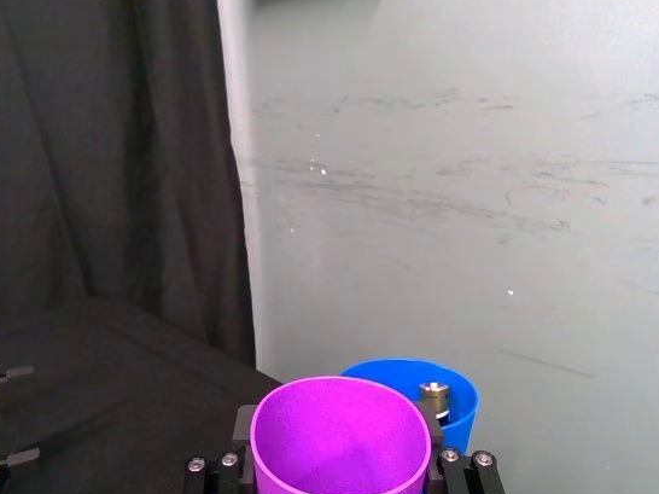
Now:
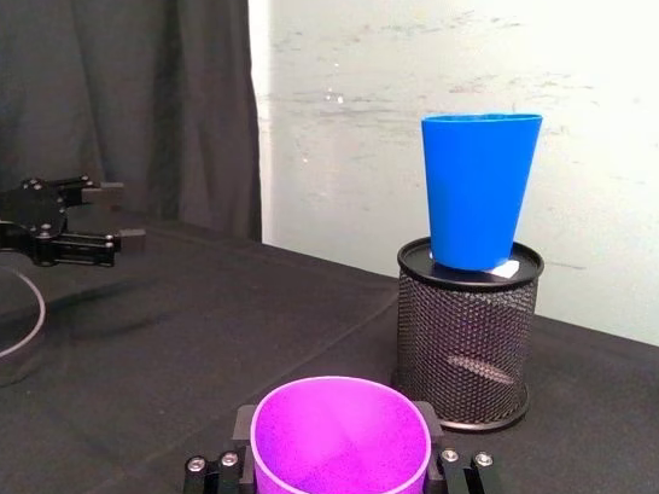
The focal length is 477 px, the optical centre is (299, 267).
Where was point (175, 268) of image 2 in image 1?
[127, 403]
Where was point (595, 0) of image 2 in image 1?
[594, 86]
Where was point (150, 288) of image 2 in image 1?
[91, 441]
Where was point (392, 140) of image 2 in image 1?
[379, 218]
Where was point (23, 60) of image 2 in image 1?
out of view
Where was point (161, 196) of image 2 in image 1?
[141, 275]
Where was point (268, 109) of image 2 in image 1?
[252, 174]
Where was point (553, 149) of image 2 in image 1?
[553, 245]
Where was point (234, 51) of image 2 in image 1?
[211, 120]
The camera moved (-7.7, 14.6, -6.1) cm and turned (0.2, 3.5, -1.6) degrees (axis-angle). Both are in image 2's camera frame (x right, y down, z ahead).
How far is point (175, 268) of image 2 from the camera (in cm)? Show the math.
In image 1: (127, 403)
Lens distortion: small
Corrected for the turn = (127, 403) rotated by (-0.2, -3.5, 1.6) degrees = (89, 403)
Disparity in y = 403 - 268 = 135 px
Pixels from centre = 403 - 267 = 136 px
Depth = (focal length * move down - pixels from centre * move ahead) / disparity = (477 * 14.6 - 136 * (-6.1)) / 135 = (6964.2 - (-829.6)) / 135 = 7793.8 / 135 = 57.7 cm
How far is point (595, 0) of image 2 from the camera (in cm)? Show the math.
In image 1: (594, 86)
Lens distortion: small
Corrected for the turn = (594, 86) rotated by (-0.2, -3.5, 1.6) degrees = (559, 102)
Disparity in y = 102 - 0 = 102 px
Pixels from centre = 102 - 267 = -165 px
Depth = (focal length * move down - pixels from centre * move ahead) / disparity = (477 * 14.6 - (-165) * (-6.1)) / 102 = (6964.2 - 1006.5) / 102 = 5957.7 / 102 = 58.4 cm
